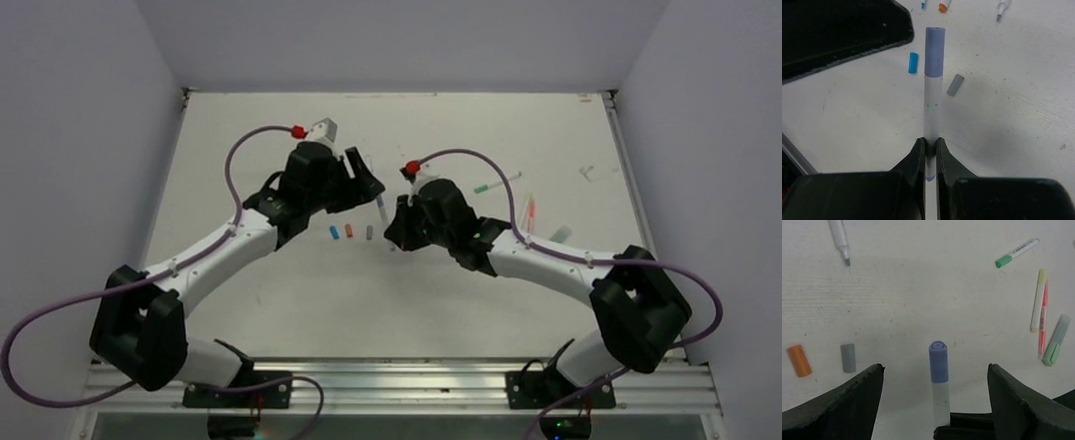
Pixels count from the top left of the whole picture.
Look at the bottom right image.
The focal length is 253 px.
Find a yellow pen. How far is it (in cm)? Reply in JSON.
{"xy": [1038, 299], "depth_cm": 47.2}
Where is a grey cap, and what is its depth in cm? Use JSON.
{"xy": [848, 357], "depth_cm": 26.8}
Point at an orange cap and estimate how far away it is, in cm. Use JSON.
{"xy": [800, 360], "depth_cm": 24.0}
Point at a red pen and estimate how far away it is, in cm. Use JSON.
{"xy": [1043, 326], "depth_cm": 48.2}
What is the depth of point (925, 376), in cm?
33.1
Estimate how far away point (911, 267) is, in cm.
31.9
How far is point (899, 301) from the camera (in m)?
0.31
